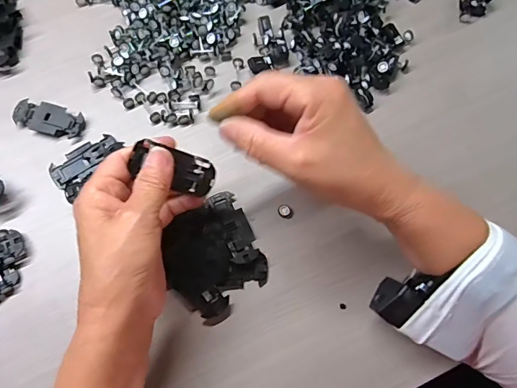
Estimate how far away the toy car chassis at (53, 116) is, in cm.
39.3
